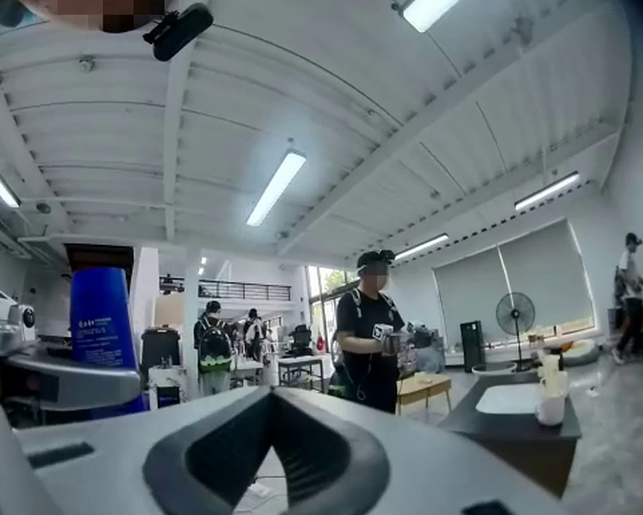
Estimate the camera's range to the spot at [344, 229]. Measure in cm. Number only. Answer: 352
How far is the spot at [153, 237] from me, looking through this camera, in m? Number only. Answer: 2.35
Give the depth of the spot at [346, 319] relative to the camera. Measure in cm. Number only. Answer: 113
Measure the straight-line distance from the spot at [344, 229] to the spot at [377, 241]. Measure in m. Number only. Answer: 0.97
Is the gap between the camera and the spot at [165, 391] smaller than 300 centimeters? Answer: yep
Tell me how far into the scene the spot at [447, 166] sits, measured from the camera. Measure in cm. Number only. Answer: 236
